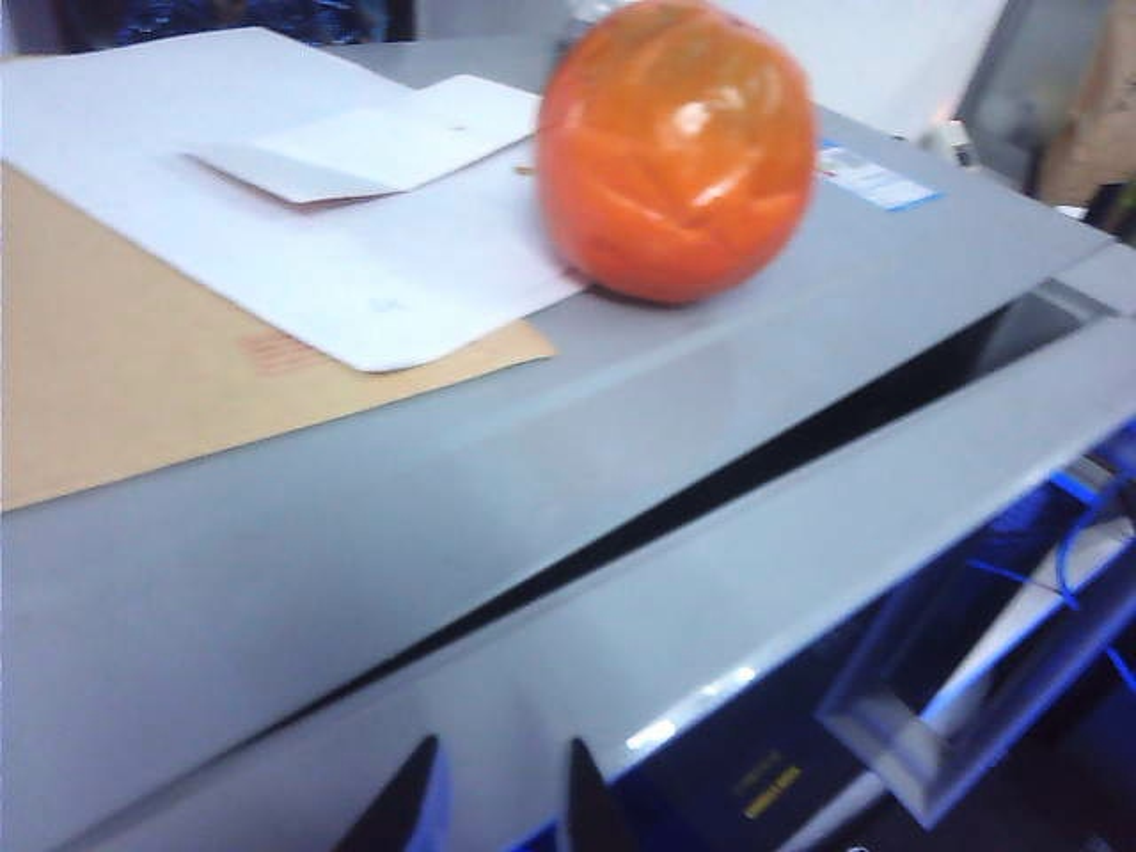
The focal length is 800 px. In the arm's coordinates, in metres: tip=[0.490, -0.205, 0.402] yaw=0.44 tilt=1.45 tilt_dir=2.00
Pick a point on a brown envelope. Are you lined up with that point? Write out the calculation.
Brown envelope: pixel (107, 355)
Spot straight below the gripper: (496, 825)
Gap right in the image ≈ -0.092 m
Gap up in the image ≈ 0.090 m
Image right, in the arm's axes = (cos(yaw), sin(yaw)) = (cos(0.44), sin(0.44)) = (0.905, 0.426)
Image up, in the arm's axes = (-sin(yaw), cos(yaw)) = (-0.426, 0.905)
Move = gap right × image right + gap up × image up = -0.092 × (0.905, 0.426) + 0.090 × (-0.426, 0.905) = (-0.122, 0.042) m
New position = tip + move = (0.490, -0.205) + (-0.122, 0.042) = (0.368, -0.163) m
Distance to move = √((-0.122)² + 0.042²) = 0.129 m
Lined up (within 0.02 m)? 0.129 ≥ 0.02, so no
